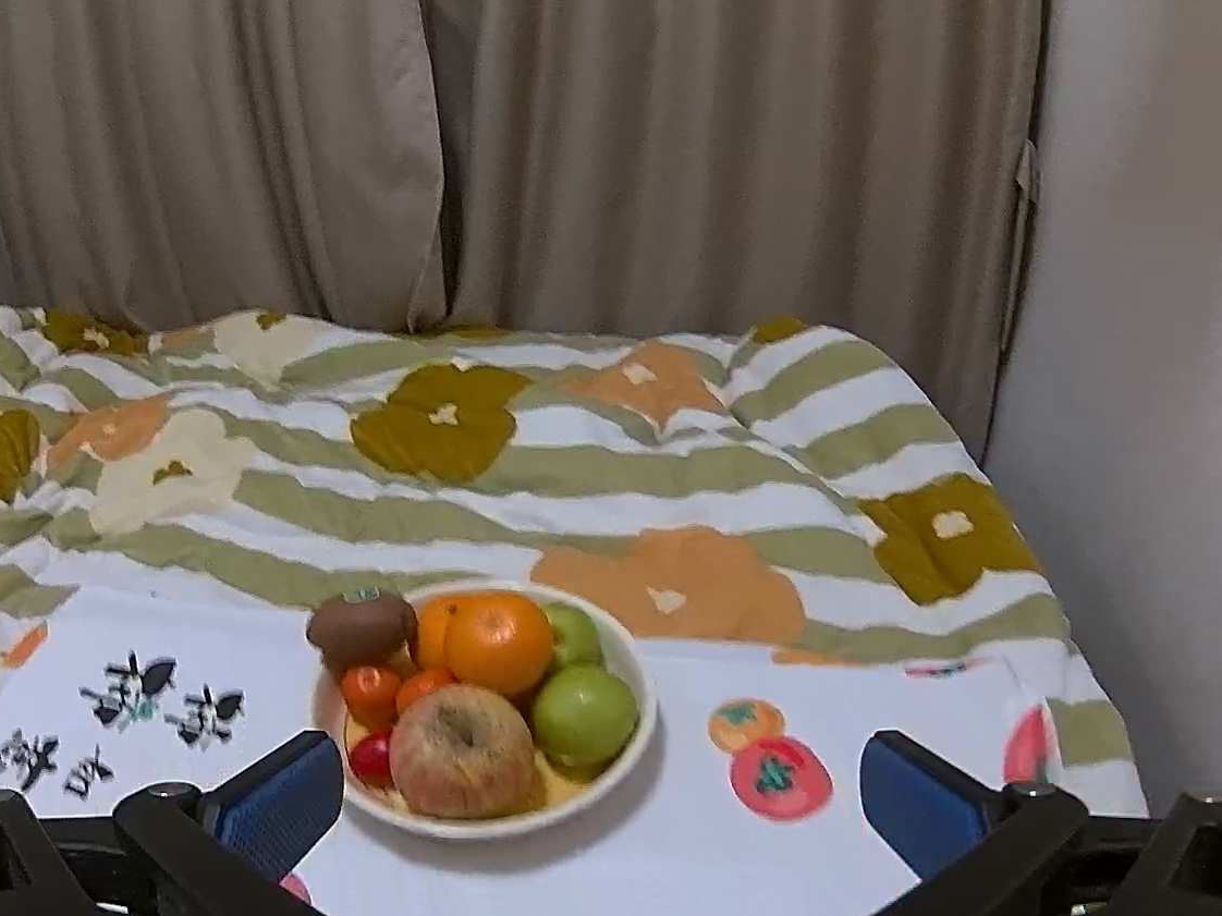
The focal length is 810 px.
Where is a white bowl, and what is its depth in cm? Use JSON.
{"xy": [603, 783], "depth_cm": 40.0}
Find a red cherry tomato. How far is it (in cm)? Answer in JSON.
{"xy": [367, 754], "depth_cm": 42.2}
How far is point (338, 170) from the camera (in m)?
1.237
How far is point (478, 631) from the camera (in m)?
0.432
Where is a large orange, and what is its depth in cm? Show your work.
Position in the image: (501, 636)
Edge pixels: (449, 624), (552, 659)
Span in pixels = √((552 − 449)² + (659 − 624)²) = 109 px
True span ≈ 6.0 cm
Depth = focal length × true span ÷ span in pixels = 810 × 6.0 ÷ 109 = 44.6 cm
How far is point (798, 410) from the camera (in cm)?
117.1
